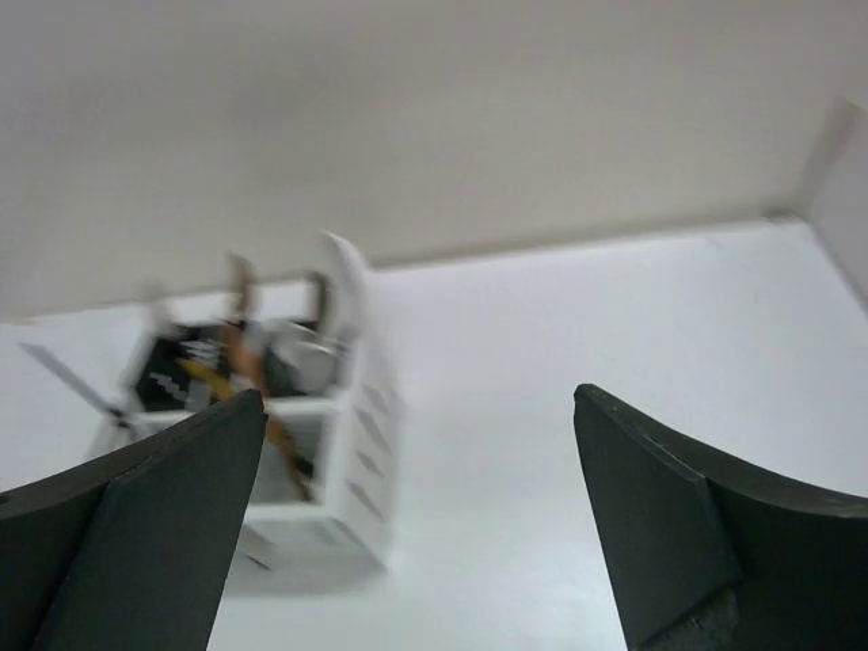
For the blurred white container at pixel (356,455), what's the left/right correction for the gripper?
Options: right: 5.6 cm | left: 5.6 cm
left: 5.6 cm
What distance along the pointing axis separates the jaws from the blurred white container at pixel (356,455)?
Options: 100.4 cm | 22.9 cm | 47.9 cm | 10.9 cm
10.9 cm
